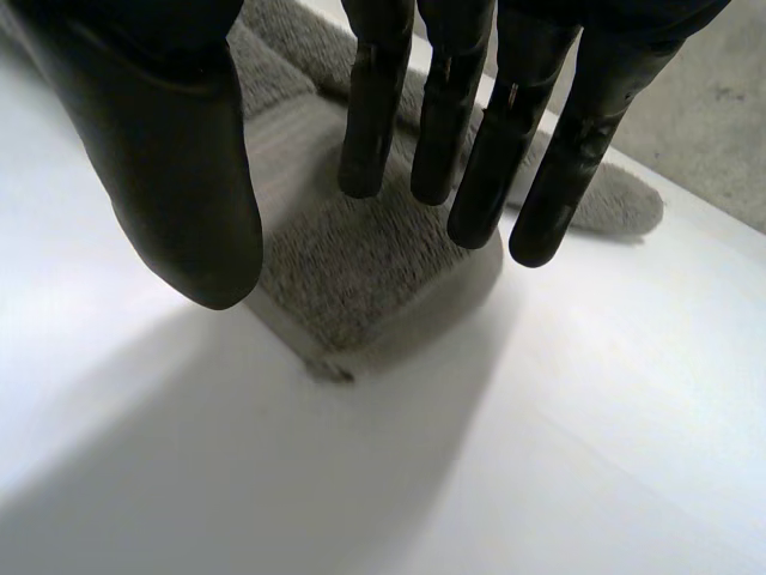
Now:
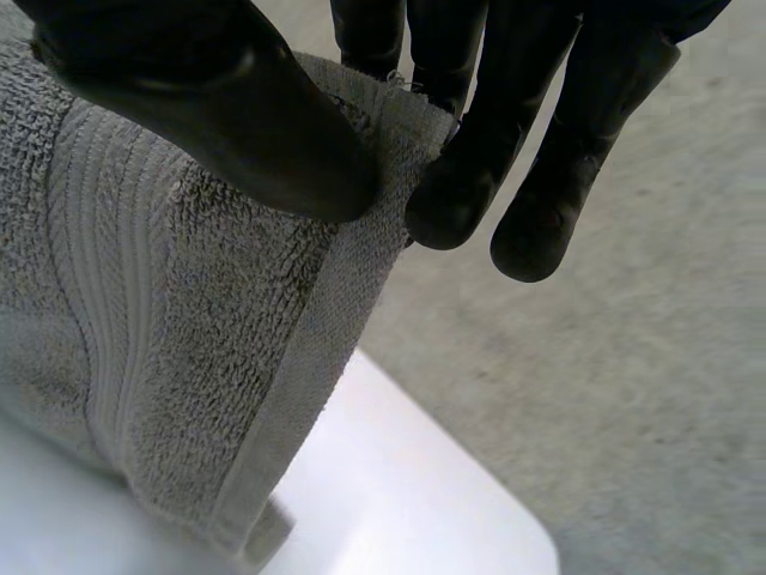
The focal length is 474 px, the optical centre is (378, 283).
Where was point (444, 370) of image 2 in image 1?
[664, 102]
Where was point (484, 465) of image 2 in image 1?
[728, 211]
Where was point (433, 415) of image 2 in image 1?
[652, 164]
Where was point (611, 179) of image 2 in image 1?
out of view
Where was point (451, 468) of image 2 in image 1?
[699, 214]
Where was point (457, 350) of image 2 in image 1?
[683, 68]
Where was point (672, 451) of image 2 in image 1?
out of view
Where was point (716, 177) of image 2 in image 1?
out of view
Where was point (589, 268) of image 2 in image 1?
out of view
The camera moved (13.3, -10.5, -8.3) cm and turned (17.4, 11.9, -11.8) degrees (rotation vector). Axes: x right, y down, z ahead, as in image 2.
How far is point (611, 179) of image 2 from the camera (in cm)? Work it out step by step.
In image 1: out of view, so can't triangulate
Depth ≈ 63.3 cm
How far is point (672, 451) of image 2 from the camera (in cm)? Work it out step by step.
In image 1: out of view, so can't triangulate
Depth ≈ 63.6 cm
